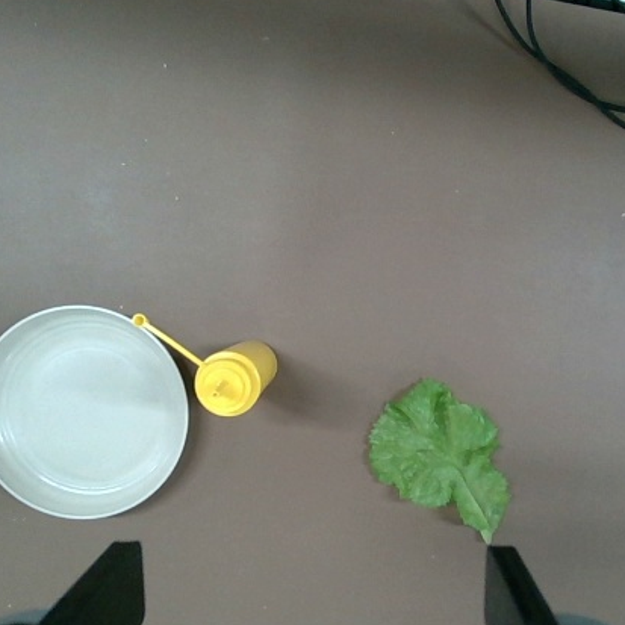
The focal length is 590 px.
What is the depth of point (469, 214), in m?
0.564
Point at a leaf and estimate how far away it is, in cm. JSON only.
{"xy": [433, 441], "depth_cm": 56.6}
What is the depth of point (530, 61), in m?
0.557
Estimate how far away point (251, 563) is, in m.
0.578
